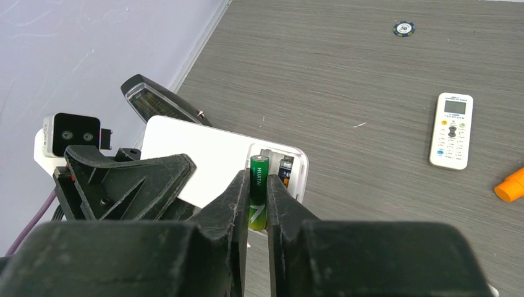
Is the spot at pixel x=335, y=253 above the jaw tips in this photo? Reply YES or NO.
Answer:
NO
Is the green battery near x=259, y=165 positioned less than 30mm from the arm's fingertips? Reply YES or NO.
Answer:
YES
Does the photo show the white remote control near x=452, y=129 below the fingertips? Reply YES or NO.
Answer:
NO
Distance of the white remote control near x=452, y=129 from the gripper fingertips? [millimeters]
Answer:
407mm
